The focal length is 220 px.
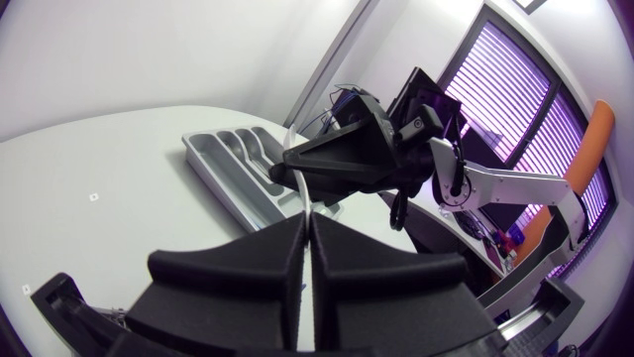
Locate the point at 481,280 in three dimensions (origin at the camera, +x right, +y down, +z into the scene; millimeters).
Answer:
(1495, 1015, 1287)

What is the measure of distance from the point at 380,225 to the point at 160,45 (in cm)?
85.3

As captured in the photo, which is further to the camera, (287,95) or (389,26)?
(389,26)

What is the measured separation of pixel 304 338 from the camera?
0.936 feet

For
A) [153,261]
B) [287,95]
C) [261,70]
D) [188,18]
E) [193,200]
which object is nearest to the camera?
[153,261]

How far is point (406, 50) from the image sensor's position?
5.777 ft

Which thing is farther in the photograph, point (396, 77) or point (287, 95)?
point (396, 77)

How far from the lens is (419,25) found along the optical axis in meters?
1.633

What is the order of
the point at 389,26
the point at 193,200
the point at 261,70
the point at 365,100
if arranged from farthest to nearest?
the point at 389,26, the point at 261,70, the point at 193,200, the point at 365,100

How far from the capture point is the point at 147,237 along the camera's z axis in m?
0.284

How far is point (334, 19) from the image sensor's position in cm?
99.8

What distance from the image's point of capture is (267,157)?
0.662 m

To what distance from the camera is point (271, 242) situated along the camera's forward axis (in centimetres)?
6.2

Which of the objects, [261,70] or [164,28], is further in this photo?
[261,70]

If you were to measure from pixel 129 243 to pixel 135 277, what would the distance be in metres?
0.059

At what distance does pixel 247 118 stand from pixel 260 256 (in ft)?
2.638

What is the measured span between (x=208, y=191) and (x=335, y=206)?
13.11 inches

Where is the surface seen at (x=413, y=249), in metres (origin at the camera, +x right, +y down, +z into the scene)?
(0.363, 0.300, 0.668)

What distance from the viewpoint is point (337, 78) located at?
1556mm

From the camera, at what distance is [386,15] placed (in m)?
1.498

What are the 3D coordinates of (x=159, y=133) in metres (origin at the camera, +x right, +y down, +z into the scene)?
(-0.380, -0.073, 0.486)

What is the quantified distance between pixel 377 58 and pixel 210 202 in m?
2.006

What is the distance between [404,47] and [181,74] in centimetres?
192.4
